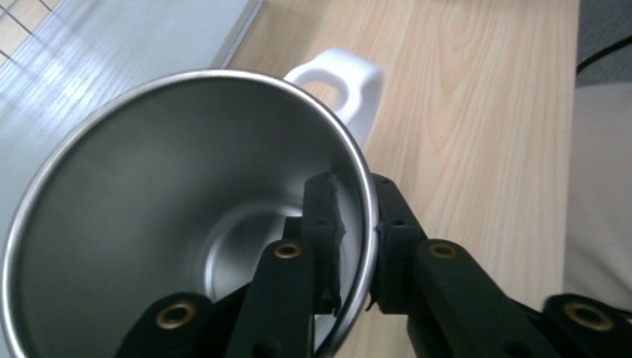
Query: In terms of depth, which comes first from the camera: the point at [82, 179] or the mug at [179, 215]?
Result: The point at [82, 179]
